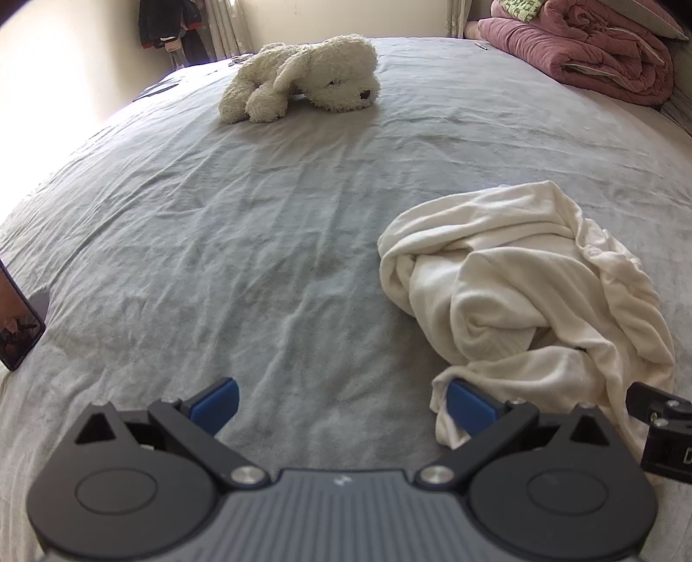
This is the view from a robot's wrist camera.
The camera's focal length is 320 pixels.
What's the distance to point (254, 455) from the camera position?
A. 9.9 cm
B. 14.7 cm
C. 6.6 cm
B.
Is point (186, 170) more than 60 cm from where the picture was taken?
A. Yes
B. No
B.
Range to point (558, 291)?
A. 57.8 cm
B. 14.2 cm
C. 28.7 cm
B.
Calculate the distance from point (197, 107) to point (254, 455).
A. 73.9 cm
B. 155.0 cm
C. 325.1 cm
A.
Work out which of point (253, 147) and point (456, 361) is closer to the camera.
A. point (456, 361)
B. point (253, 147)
A.
